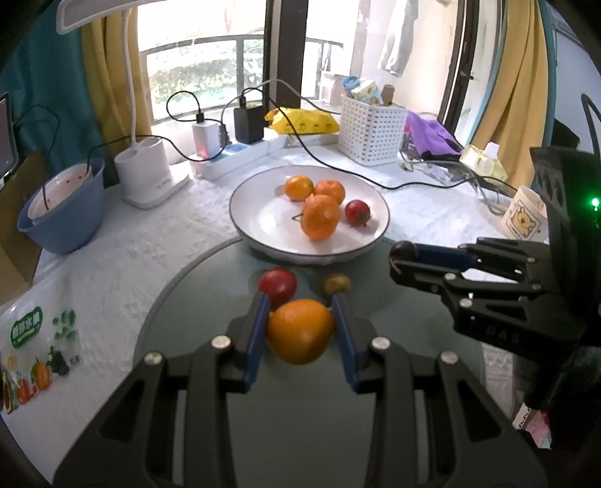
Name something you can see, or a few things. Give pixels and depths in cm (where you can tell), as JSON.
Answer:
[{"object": "printed fruit bag", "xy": [33, 338]}, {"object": "round grey mat", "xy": [180, 300], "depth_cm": 18.5}]

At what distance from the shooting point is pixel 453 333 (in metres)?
0.172

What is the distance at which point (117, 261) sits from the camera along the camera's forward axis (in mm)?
207

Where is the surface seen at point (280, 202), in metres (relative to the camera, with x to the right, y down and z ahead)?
(-0.024, -0.052, 0.288)

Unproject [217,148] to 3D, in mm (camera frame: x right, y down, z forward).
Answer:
(-131, -153, 334)

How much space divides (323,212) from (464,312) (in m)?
0.151

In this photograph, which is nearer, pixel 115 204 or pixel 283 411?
pixel 283 411

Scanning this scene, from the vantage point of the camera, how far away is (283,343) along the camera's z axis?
98 mm

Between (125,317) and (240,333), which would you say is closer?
(240,333)

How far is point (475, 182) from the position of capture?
0.373 meters

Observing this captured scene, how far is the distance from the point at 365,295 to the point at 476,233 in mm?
231

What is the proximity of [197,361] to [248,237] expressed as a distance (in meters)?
0.144

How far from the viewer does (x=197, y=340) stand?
16.1cm

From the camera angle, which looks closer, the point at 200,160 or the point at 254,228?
the point at 254,228

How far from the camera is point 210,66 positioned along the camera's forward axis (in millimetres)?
1319

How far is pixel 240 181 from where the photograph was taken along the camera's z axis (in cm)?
33.5

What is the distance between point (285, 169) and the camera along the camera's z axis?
309 millimetres

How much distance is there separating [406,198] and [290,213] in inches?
7.35
